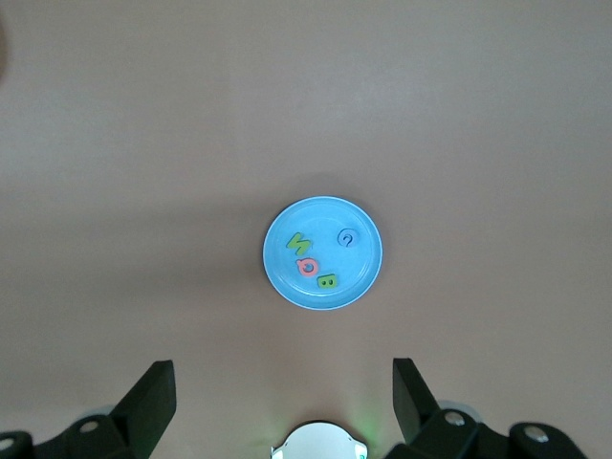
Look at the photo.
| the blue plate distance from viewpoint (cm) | 63.6 |
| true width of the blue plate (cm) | 19.9 |
